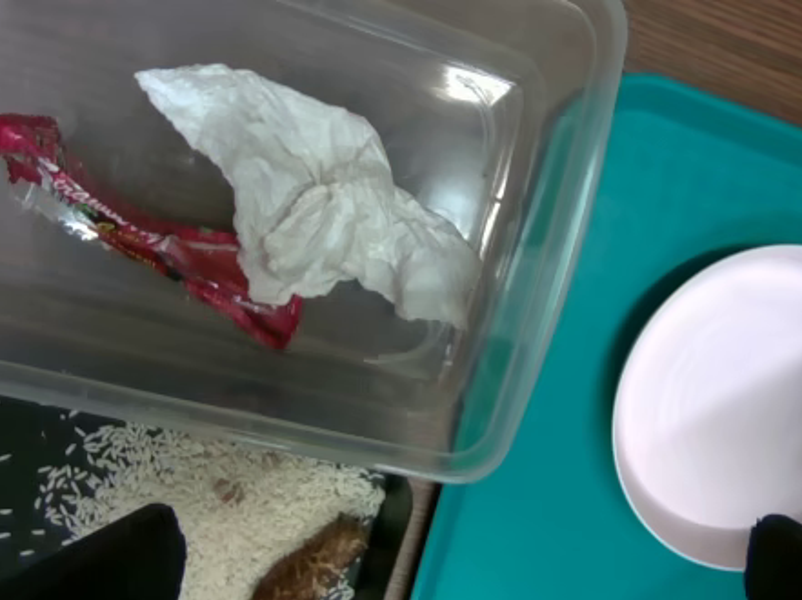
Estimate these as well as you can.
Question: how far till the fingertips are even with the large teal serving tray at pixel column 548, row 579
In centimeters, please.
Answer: 17.5 centimeters

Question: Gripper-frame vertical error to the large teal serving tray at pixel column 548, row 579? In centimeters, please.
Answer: Down: 21.2 centimeters

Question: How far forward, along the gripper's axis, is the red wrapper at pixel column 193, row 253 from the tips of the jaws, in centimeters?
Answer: 17.2 centimeters

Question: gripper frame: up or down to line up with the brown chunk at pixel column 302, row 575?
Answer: Down

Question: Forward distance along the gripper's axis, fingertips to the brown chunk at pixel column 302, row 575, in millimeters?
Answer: 145 millimeters

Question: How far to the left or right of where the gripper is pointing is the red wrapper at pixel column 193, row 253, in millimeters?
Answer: Left: 118 millimeters

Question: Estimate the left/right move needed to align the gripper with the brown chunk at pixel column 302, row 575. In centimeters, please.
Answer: Left: 8.4 centimeters

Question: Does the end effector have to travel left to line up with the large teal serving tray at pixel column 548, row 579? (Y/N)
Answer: N

